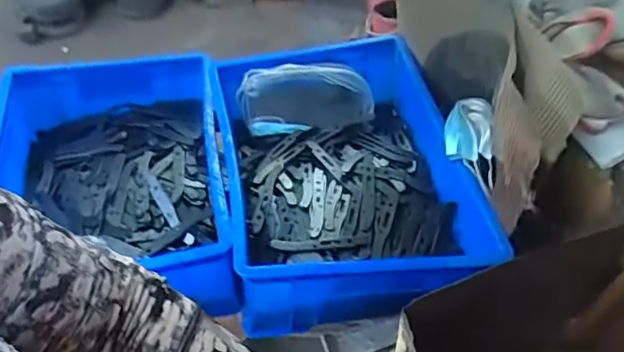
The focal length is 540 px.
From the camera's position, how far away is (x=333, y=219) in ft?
2.327

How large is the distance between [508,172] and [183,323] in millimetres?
371

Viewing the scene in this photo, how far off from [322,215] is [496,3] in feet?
1.100

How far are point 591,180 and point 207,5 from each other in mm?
1897

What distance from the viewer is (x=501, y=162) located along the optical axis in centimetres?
56.1

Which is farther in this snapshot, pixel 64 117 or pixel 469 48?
pixel 64 117

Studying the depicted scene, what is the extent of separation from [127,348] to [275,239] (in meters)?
0.364

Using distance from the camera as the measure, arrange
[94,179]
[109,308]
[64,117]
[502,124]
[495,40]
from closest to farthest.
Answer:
[109,308], [502,124], [495,40], [94,179], [64,117]

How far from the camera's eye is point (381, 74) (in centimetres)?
81.5

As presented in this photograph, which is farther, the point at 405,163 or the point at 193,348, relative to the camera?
the point at 405,163

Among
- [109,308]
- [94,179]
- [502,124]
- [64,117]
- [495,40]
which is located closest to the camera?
[109,308]

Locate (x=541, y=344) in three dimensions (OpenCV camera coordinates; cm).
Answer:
(24.9, 18.2, 58.6)

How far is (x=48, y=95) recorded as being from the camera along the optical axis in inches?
32.66

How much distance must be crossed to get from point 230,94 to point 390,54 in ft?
0.812

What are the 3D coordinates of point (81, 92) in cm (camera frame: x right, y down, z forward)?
(-36.1, -13.0, 84.6)

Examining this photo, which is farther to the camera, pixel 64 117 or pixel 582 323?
pixel 64 117

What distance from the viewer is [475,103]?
0.654 m

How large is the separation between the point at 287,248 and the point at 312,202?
0.082 meters

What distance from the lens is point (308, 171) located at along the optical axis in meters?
0.765

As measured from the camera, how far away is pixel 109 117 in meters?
0.837

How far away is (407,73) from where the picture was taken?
77.0 cm

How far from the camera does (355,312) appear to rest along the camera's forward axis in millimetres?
633

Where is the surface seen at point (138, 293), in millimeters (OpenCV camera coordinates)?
(-104, 70, 324)
